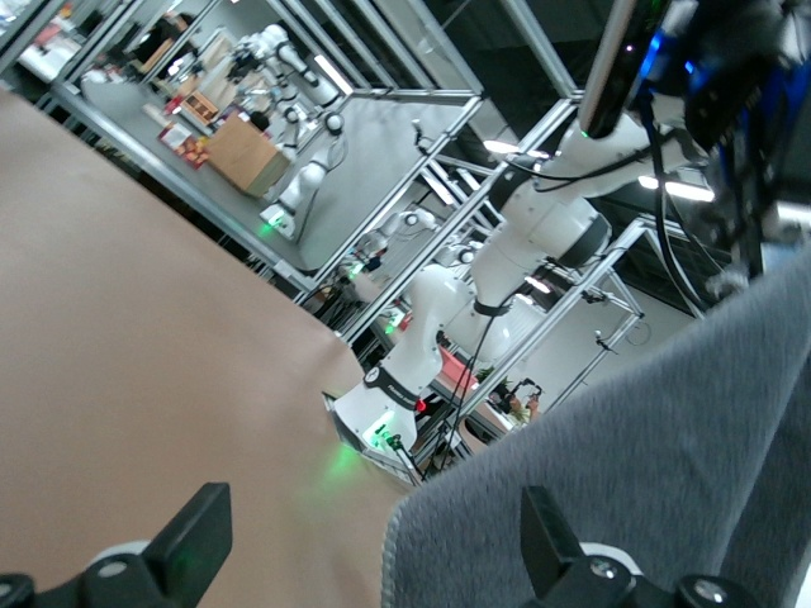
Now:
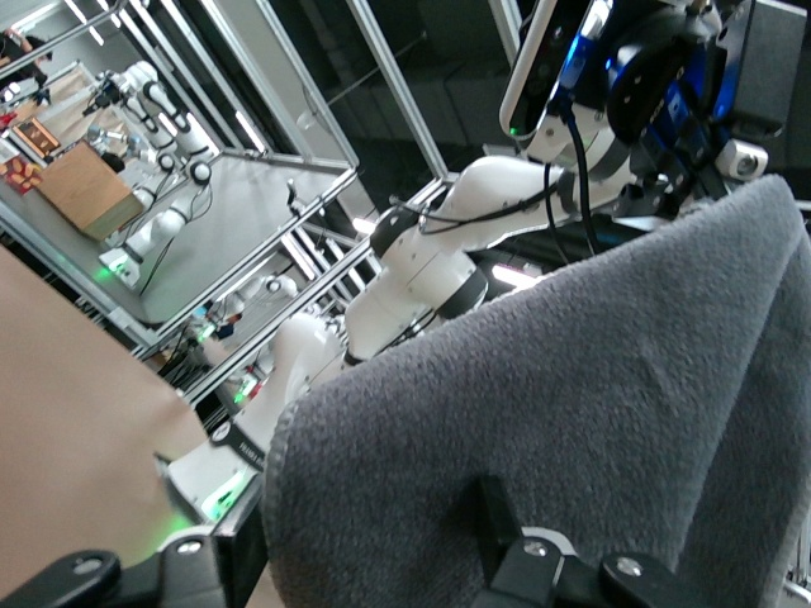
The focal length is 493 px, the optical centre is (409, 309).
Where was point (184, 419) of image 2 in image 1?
[343, 359]
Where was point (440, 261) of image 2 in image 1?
[558, 211]
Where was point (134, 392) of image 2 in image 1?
[301, 338]
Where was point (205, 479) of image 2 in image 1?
[364, 415]
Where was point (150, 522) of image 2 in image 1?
[324, 450]
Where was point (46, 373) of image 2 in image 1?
[235, 332]
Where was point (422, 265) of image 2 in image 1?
[540, 216]
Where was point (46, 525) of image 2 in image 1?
[253, 455]
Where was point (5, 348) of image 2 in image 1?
[206, 316]
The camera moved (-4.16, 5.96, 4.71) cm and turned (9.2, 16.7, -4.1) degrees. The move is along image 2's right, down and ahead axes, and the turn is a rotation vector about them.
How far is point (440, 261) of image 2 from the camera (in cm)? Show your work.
In image 1: (558, 211)
Lens distortion: small
Without the rotation = (558, 211) rotated by (-9.2, -16.7, 4.1) degrees = (412, 300)
Parallax in y = 300 - 261 = 39 px
Pixels from centre = 300 - 309 = -9 px
Depth = (focal length * move down - pixels from centre * move ahead) / parallax = (493 * 5.96 - (-9) * 4.71) / 39 = (2938.28 - (-42.39)) / 39 = 2980.67 / 39 = 76.4 cm
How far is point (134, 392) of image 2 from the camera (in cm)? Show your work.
In image 1: (301, 338)
Lens distortion: small
Without the rotation = (301, 338) rotated by (-9.2, -16.7, 4.1) degrees = (125, 413)
Parallax in y = 413 - 392 = 21 px
Pixels from centre = 413 - 309 = 104 px
Depth = (focal length * move down - pixels from centre * move ahead) / parallax = (493 * 5.96 - 104 * 4.71) / 21 = (2938.28 - 489.84) / 21 = 2448.44 / 21 = 116.6 cm
